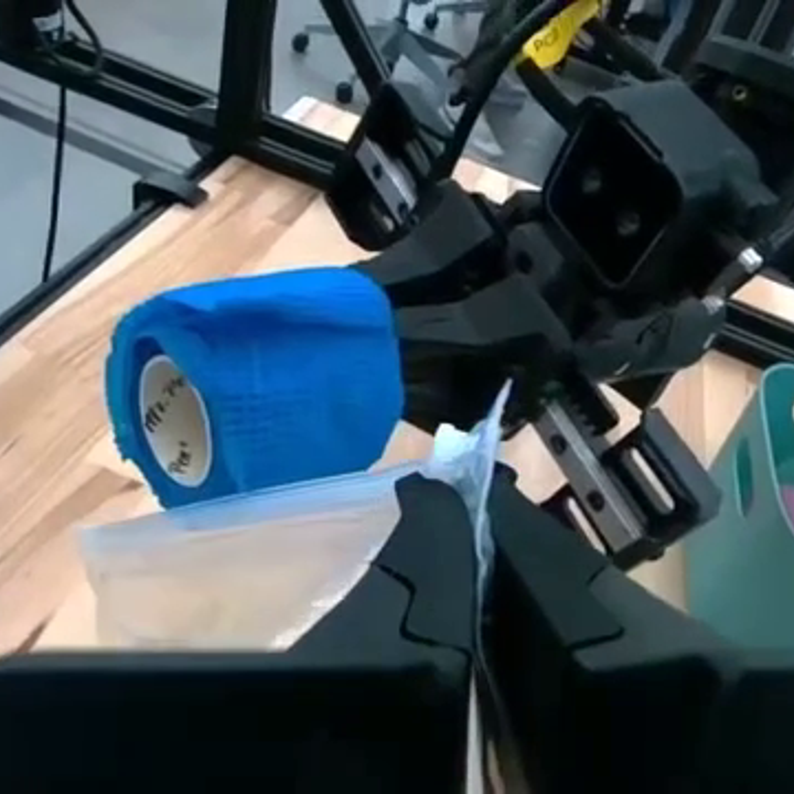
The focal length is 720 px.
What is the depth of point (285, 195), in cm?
69.1
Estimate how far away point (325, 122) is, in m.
0.798
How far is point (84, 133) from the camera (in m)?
2.057
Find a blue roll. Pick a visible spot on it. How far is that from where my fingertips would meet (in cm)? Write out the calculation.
Where the fingertips would meet: pixel (464, 512), depth ~ 10.9 cm
Blue roll: pixel (254, 378), depth ~ 15.4 cm
Forward = object depth - fingertip depth = 15.4 - 10.9 = 4.5 cm
Right of the fingertips ~ -4.1 cm
Down from the fingertips ~ -2.1 cm
Distance = sqrt(forward**2 + right**2 + down**2) = sqrt(4.5**2 + (-4.1)**2 + (-2.1)**2) = 6.4 cm
